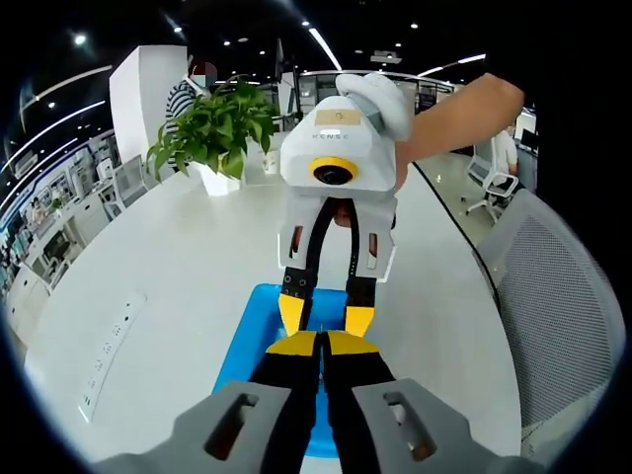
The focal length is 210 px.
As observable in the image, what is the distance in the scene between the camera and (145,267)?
326 millimetres

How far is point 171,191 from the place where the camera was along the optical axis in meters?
0.683

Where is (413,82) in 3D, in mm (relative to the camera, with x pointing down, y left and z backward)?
(-4234, -2542, -4088)

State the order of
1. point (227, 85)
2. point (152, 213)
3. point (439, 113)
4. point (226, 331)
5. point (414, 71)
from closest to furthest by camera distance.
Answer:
point (439, 113) → point (226, 331) → point (227, 85) → point (152, 213) → point (414, 71)

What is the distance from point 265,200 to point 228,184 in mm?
156

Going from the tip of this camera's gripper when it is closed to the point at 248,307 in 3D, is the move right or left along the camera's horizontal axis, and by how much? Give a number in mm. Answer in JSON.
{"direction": "left", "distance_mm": 79}

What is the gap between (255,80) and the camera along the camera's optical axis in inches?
164.27

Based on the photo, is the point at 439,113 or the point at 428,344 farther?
the point at 428,344

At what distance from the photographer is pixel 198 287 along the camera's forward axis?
28.9 centimetres

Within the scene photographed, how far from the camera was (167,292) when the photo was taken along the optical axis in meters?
0.277

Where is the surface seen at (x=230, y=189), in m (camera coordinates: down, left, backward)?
(-0.147, 0.270, -0.579)

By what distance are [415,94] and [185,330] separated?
6.364m

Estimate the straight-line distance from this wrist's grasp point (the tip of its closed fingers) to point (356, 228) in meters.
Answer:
0.080

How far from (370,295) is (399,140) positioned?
0.110 metres

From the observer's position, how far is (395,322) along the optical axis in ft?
0.761

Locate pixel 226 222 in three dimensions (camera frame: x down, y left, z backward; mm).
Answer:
(-35, 214, -444)

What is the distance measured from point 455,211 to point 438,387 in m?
2.190

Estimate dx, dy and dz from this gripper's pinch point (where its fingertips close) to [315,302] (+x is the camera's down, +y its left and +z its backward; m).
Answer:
(0.014, 0.008, -0.110)

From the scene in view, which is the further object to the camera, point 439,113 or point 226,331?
point 226,331

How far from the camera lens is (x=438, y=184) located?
8.051 ft

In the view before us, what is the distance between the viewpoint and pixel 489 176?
4.503 feet

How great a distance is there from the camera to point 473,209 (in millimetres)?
1880

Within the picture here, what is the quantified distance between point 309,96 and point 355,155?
6297 millimetres

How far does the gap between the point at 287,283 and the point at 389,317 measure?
153 millimetres

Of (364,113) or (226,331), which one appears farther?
(226,331)

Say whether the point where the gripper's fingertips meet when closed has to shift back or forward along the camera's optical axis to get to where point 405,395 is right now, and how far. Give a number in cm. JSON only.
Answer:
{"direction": "back", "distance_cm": 6.9}

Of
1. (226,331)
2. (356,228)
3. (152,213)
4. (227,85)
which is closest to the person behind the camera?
(356,228)
